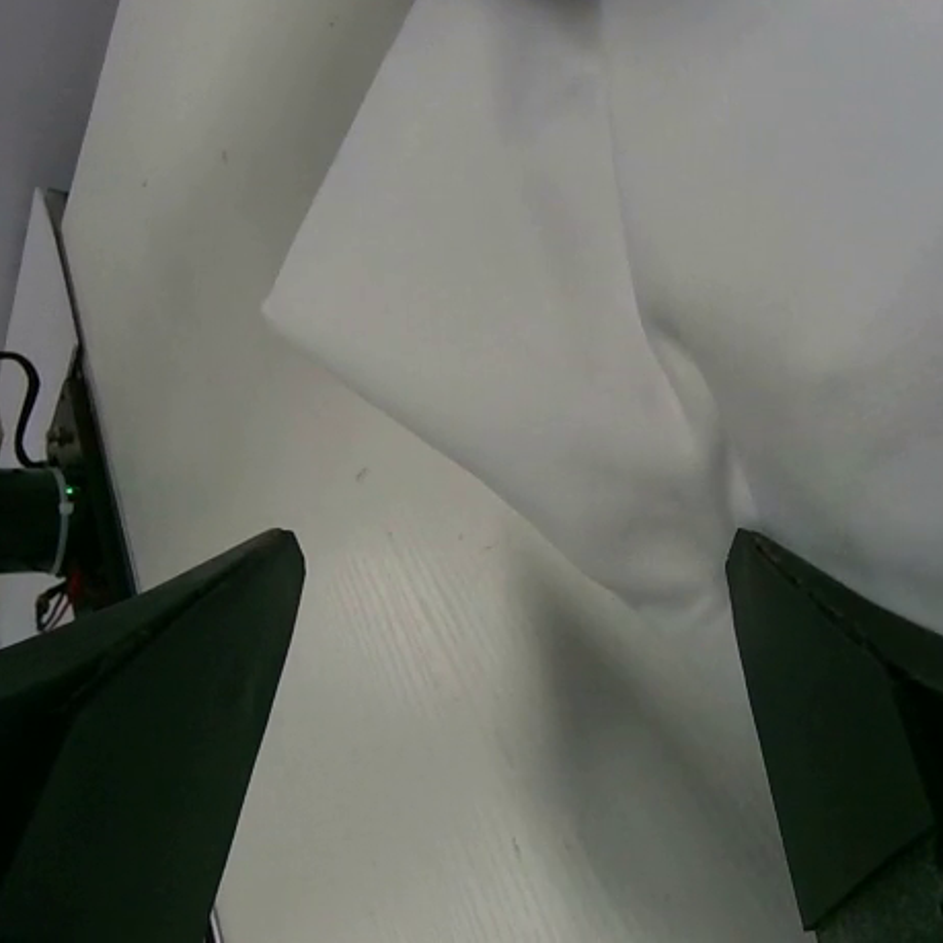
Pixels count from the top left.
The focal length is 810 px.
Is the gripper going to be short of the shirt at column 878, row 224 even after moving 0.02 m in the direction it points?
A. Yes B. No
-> A
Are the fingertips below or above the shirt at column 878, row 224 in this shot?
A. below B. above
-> A
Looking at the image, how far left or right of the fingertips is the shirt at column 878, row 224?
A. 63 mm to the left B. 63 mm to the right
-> B
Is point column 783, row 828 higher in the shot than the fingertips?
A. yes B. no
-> B
